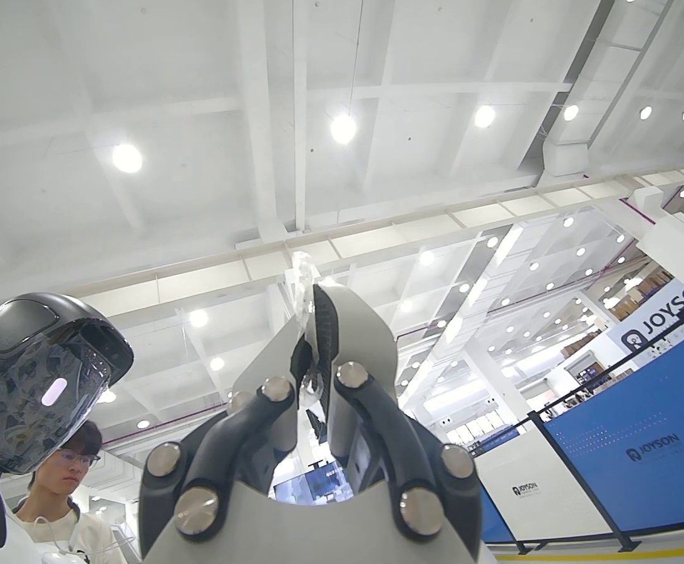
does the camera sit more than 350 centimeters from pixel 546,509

Nope.

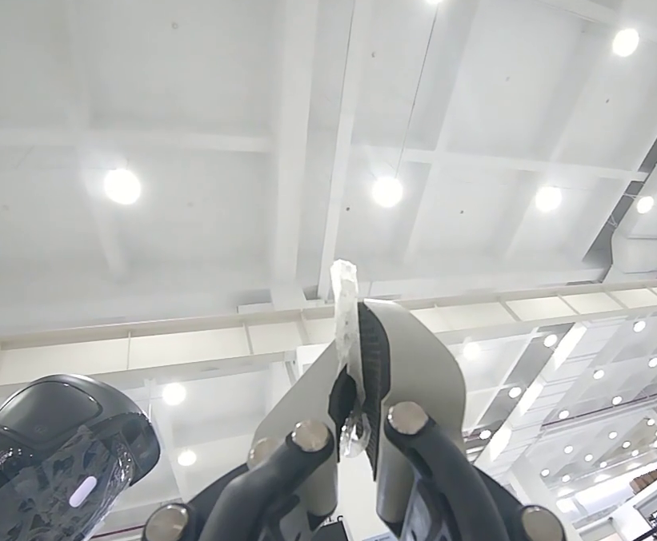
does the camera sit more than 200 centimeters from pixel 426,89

Yep.

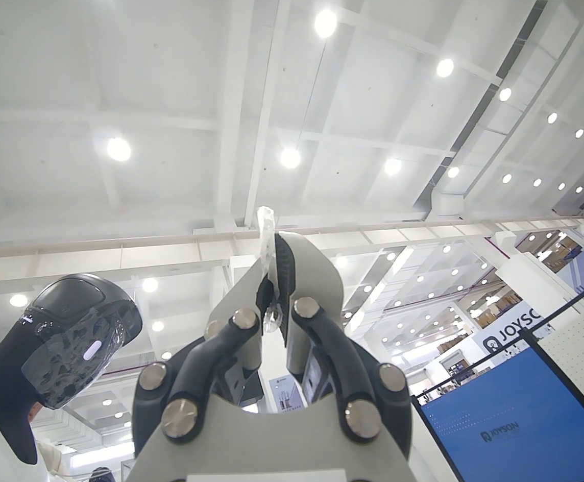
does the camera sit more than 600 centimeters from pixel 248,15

Nope.

